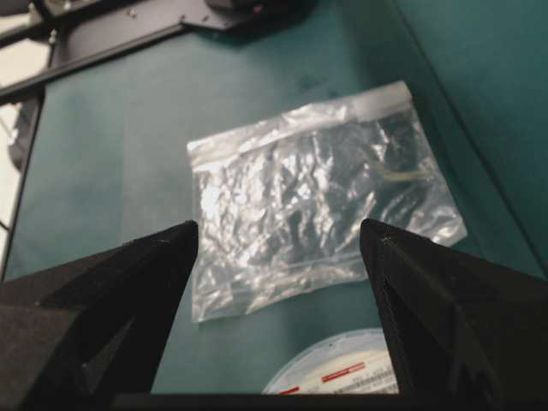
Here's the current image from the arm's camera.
Input: Let me check the distance from point column 338, row 223 to the spot at column 342, row 377.
Output: Just about 12.9 cm.
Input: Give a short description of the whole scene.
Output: A clear plastic bag lies flat on a dark green surface, with two dark gripper fingers reaching in from the bottom. Between the fingers is part of a round, pale object with a printed label. A dark frame or bar runs across the top left.
Input: What's the depth to point column 338, row 223?
Output: It's roughly 45.3 cm from the lens.
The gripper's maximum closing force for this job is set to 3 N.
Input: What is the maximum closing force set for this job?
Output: The maximum closing force is set to 3 N.
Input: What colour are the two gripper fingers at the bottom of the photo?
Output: Black
Input: What's the z-distance of the spot at column 342, row 377 from the camera?
Output: It's roughly 37.7 cm from the lens.
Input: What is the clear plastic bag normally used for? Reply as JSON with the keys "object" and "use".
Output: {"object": "clear plastic bag", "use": "holding and storing small items"}
Input: Check whether the distance from the camera to point column 475, row 67 exceeds 29 cm. Answer yes or no.
Output: yes
